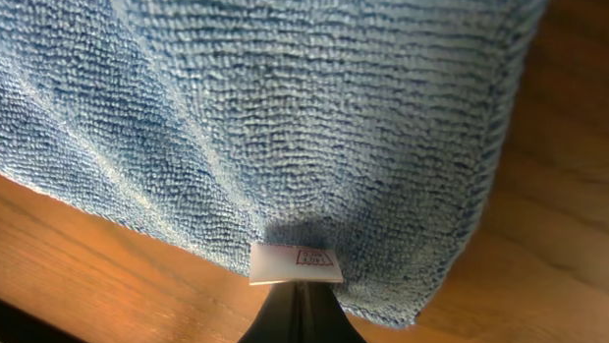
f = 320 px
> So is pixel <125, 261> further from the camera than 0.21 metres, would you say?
Nope.
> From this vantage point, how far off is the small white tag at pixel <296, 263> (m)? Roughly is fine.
0.08
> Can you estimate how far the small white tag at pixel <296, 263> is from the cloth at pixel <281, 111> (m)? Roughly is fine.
0.04
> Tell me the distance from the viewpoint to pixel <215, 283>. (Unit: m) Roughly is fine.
0.12
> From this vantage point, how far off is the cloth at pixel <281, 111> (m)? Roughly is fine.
0.07
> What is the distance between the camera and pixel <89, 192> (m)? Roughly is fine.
0.10
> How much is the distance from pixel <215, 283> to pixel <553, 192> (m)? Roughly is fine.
0.11
